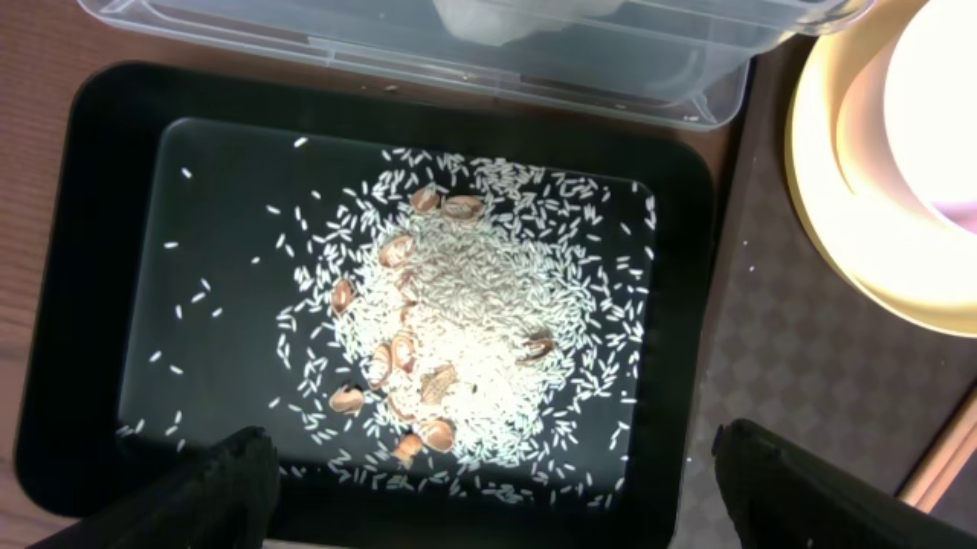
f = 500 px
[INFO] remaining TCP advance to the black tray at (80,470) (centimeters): 8.4
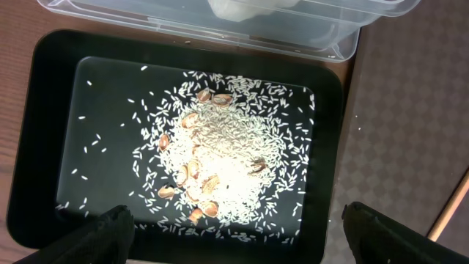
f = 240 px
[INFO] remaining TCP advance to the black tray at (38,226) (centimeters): 8.4
